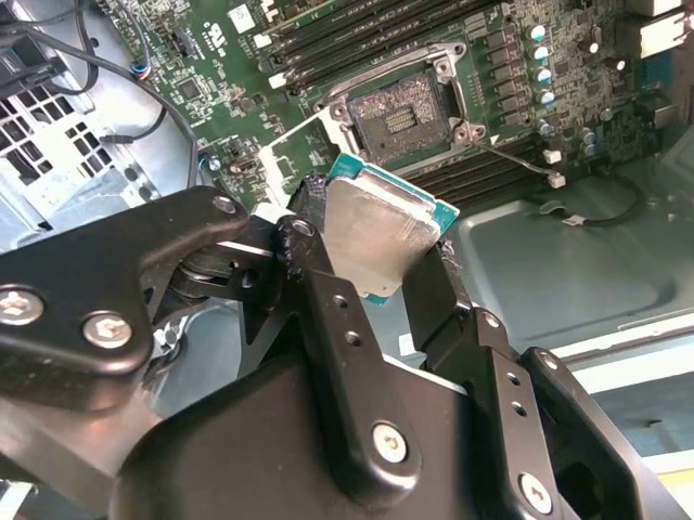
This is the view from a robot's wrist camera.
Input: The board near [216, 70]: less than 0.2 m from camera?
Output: No.
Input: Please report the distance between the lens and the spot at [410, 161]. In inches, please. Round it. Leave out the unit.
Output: 12
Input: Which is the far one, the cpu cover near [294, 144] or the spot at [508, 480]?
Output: cpu cover near [294, 144]
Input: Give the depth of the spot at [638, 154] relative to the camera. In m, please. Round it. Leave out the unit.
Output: 0.30
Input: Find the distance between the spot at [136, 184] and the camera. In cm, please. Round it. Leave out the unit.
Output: 33
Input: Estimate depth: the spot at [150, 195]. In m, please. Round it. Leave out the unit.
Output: 0.34
